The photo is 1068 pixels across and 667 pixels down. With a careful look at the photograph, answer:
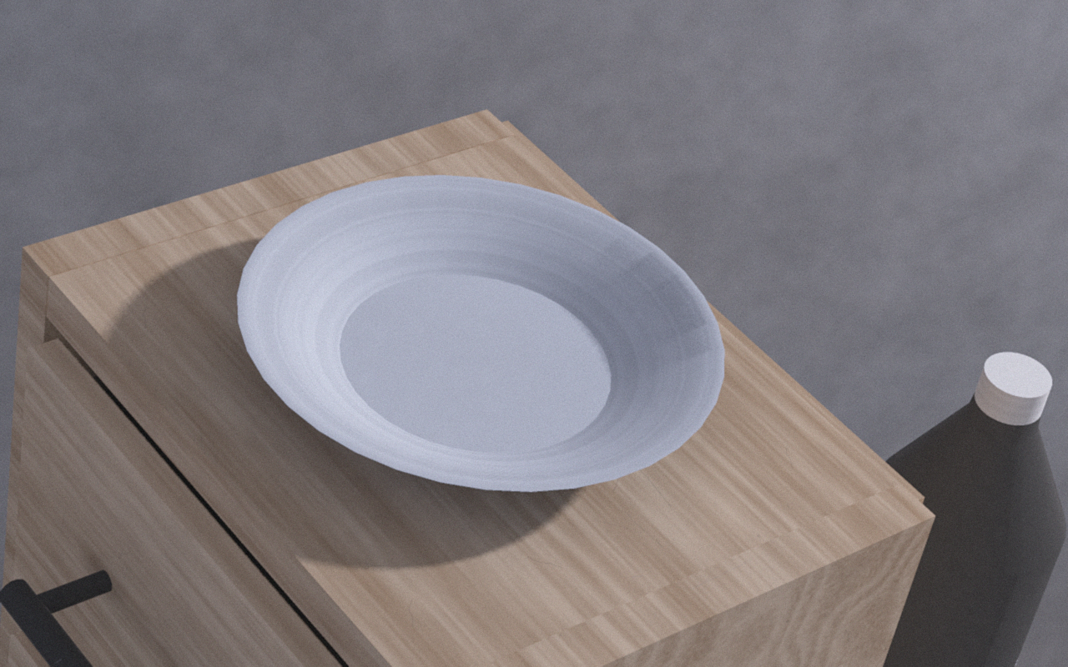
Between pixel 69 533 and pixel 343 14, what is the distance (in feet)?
1.614

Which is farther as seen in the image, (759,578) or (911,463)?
(911,463)

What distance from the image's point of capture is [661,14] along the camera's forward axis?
1.433 m

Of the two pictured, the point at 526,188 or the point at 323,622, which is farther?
the point at 526,188

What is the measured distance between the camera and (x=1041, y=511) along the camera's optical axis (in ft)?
3.927

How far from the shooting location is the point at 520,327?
0.937 metres

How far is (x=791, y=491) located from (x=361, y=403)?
0.473 ft

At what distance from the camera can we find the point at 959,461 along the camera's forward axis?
3.897 ft

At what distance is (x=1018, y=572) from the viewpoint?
119.5 centimetres

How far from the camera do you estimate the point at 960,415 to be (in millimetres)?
1195

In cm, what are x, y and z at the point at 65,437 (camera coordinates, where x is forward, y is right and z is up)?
(92.0, -15.8, -3.5)

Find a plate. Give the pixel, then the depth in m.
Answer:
[481, 333], 0.931 m

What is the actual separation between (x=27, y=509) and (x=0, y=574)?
0.605 m

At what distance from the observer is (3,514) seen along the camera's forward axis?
1522 mm

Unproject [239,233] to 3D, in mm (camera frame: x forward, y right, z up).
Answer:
(958, -103, 35)

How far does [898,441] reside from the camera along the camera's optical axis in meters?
1.713

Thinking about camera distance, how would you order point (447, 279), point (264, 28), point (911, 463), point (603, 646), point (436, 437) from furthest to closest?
1. point (264, 28)
2. point (911, 463)
3. point (447, 279)
4. point (436, 437)
5. point (603, 646)

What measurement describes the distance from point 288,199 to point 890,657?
0.408 meters
